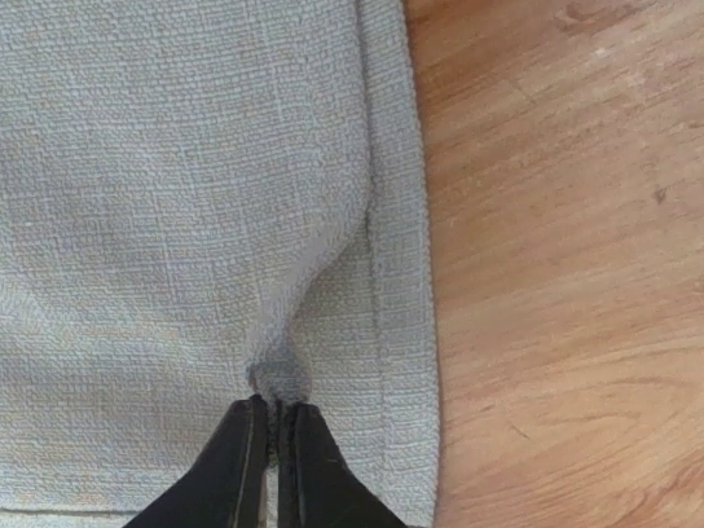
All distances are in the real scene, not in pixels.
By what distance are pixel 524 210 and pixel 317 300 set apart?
4.0 centimetres

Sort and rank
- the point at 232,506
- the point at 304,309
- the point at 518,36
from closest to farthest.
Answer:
the point at 232,506
the point at 518,36
the point at 304,309

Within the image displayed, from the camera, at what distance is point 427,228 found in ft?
0.479

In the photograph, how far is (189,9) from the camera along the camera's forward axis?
13.4 centimetres

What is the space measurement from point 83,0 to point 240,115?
31 mm

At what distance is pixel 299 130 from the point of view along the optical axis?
14.0 cm

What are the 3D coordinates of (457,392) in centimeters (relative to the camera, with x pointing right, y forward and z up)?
(2.0, 16.1, -2.5)

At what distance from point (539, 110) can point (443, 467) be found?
75 millimetres

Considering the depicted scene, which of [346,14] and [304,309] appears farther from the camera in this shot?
[304,309]

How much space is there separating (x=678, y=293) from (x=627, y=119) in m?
0.032

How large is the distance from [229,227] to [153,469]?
6.6 centimetres

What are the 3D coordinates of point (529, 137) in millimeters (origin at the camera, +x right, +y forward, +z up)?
(28, 137, 20)

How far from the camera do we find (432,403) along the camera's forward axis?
0.162 meters

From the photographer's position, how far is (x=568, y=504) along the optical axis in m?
0.170

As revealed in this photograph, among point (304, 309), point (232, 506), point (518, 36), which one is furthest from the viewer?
point (304, 309)

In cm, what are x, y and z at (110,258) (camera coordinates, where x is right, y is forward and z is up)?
(-4.6, 15.5, 0.1)

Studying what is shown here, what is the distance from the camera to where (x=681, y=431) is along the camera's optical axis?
159mm

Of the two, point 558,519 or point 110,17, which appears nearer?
point 110,17

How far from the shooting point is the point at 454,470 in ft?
0.559

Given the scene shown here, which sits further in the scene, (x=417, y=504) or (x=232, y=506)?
(x=417, y=504)

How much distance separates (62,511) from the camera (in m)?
0.191

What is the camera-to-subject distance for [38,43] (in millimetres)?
139

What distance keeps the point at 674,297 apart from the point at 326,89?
0.224 feet
